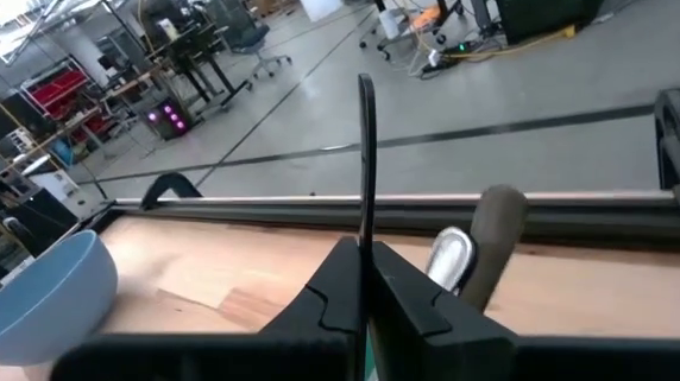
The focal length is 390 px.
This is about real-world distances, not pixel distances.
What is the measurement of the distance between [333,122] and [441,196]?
2722mm

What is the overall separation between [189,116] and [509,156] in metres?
4.151

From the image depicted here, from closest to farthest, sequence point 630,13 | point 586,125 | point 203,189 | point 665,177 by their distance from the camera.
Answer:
point 665,177, point 586,125, point 630,13, point 203,189

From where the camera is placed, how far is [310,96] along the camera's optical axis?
3669mm

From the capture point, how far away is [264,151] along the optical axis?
3.144 metres

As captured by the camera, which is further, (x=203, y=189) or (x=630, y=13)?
(x=203, y=189)

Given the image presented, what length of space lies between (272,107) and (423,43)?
5.539 feet

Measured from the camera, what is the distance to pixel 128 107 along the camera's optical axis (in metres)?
4.983

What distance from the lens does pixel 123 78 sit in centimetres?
475.3

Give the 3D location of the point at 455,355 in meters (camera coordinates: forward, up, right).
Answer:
(0.048, -0.021, 0.014)

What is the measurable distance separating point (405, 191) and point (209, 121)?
3.627 meters

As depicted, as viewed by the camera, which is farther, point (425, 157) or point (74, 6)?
point (74, 6)

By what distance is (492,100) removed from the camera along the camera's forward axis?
2101mm

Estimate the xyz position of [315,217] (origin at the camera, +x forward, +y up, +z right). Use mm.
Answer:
(338, -24, -22)

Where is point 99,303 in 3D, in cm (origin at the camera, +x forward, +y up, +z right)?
(37.7, -11.3, -24.2)

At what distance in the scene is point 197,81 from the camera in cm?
503.8

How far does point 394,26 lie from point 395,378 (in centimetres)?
354.3

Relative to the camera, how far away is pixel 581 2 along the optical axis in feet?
6.983

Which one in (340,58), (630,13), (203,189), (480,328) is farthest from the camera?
(340,58)

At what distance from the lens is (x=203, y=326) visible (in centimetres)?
31.5

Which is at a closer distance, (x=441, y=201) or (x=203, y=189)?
(x=441, y=201)

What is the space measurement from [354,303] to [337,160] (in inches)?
92.67

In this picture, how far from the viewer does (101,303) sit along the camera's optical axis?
0.381 meters
